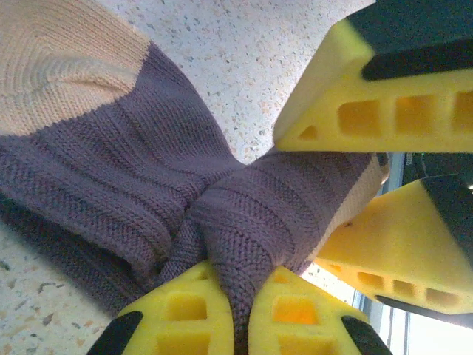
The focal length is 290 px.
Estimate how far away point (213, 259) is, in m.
0.08
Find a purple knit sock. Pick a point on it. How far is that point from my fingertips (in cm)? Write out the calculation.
Where the fingertips would meet: pixel (240, 282), depth ~ 9.3 cm
Purple knit sock: pixel (133, 170), depth ~ 9.4 cm
Ahead = object depth - fingertip depth = 9.4 - 9.3 = 0.1 cm
Right of the fingertips ~ -3.5 cm
Down from the fingertips ~ -3.6 cm
Total distance = sqrt(ahead**2 + right**2 + down**2) = sqrt(0.1**2 + (-3.5)**2 + (-3.6)**2) = 5.0 cm
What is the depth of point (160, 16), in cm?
13.5
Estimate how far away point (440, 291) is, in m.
0.10
